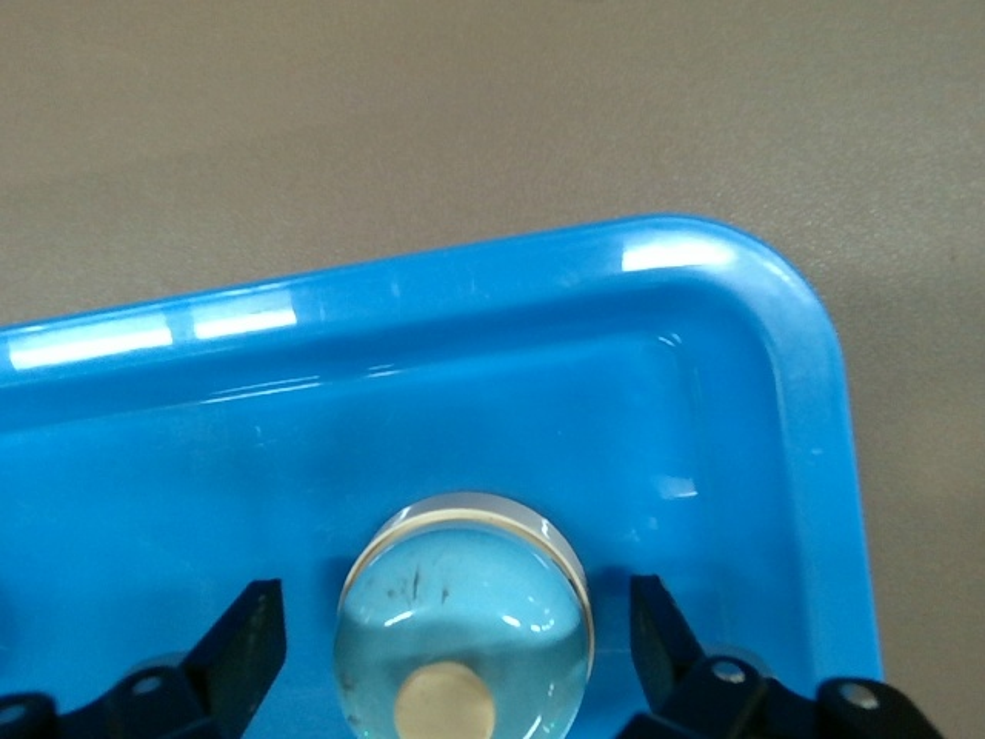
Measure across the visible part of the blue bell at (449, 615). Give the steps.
Physical span ≈ 5.8 cm
Edges: (337, 615), (591, 615)
Apparent span = 591 - 337 = 254 px
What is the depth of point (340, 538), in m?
0.16
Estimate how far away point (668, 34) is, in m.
0.15
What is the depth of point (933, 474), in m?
0.15
